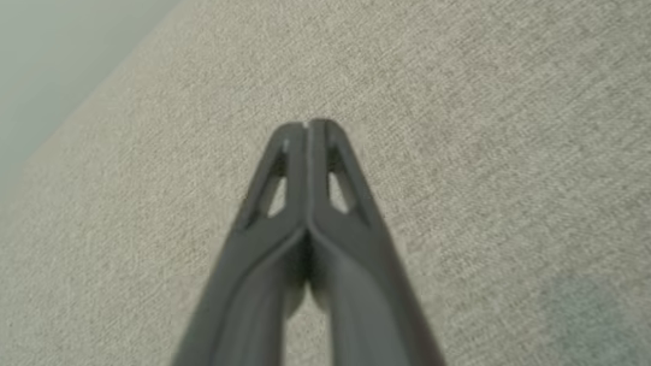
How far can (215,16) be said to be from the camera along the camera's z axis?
0.34 metres

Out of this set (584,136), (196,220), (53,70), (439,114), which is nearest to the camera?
(584,136)

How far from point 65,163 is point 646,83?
36.3cm

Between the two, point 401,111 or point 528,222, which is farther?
point 401,111

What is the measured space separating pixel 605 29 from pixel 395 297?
131 millimetres

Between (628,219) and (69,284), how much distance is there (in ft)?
0.87

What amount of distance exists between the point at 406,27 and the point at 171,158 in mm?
138

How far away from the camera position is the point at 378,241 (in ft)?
0.26

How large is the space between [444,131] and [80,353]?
196mm

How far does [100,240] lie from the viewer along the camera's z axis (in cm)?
30.8

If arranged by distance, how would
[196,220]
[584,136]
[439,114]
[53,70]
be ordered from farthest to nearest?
1. [53,70]
2. [196,220]
3. [439,114]
4. [584,136]

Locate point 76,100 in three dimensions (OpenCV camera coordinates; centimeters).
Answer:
(-34.9, -11.3, 80.2)

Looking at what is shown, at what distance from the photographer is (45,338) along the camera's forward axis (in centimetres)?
30.5

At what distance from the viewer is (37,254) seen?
1.176 ft

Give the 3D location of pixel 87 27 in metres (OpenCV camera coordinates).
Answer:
(-0.307, -0.199, 0.726)

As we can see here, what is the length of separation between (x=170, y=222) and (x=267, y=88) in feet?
0.24

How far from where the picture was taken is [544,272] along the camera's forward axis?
0.513 ft

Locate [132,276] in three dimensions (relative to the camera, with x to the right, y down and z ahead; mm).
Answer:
(-87, 42, 271)

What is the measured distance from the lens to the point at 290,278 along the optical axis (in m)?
0.08

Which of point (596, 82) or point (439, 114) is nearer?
point (596, 82)

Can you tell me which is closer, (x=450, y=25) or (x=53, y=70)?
(x=450, y=25)

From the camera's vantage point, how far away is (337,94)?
22.9cm

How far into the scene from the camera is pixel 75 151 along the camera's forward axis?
1.320 ft
